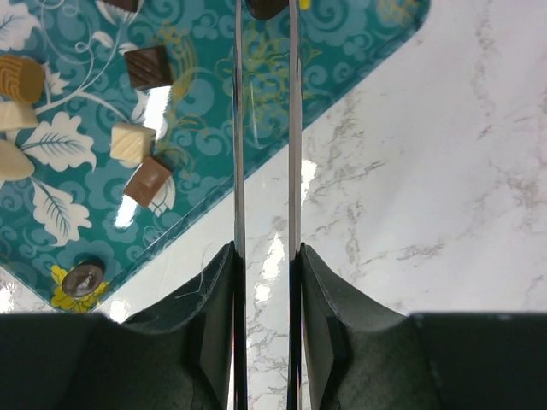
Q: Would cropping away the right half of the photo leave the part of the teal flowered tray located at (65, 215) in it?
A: yes
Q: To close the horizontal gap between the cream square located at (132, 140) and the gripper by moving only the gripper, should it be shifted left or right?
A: left
